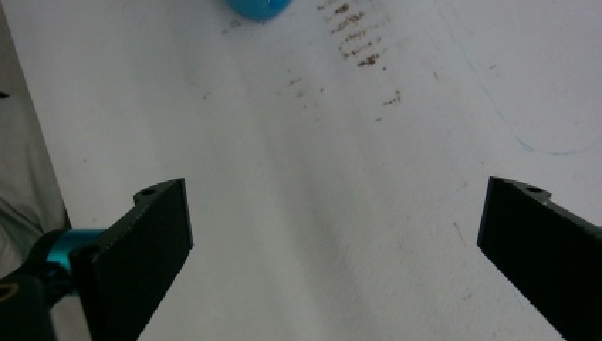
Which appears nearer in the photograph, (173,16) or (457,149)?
(457,149)

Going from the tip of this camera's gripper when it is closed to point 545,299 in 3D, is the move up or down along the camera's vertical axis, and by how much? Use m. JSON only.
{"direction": "down", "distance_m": 0.025}

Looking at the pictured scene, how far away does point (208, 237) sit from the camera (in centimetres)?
20.7

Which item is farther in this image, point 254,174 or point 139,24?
point 139,24

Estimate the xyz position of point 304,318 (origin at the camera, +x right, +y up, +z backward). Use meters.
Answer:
(0.003, -0.095, -0.196)

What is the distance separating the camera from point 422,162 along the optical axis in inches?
8.07

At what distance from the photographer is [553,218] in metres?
0.072

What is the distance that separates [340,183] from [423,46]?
0.115 metres

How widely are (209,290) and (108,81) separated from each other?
16.9cm

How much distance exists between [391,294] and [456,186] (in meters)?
0.082

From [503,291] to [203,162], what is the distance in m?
0.211

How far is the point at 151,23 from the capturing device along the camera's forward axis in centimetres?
23.4

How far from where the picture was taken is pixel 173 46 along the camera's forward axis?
230 millimetres

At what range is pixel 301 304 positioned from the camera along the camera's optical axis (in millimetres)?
197

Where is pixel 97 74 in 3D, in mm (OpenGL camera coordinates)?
(-153, 72, -230)

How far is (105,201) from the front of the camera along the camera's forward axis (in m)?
0.215

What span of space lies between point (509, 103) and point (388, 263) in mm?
136

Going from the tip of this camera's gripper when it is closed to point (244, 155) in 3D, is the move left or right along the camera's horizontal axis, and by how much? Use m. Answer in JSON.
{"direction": "left", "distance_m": 0.047}

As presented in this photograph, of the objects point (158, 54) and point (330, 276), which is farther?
point (158, 54)

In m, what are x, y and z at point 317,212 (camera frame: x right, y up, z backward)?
(0.011, -0.028, -0.205)

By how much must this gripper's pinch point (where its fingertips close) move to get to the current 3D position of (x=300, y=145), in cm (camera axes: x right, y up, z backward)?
(-0.9, 2.3, -10.0)

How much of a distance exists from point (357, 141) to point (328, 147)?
0.020 meters

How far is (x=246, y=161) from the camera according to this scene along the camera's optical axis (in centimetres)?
21.3

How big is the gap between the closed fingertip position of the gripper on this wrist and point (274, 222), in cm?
10.1

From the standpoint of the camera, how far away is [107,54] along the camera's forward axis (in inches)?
9.14
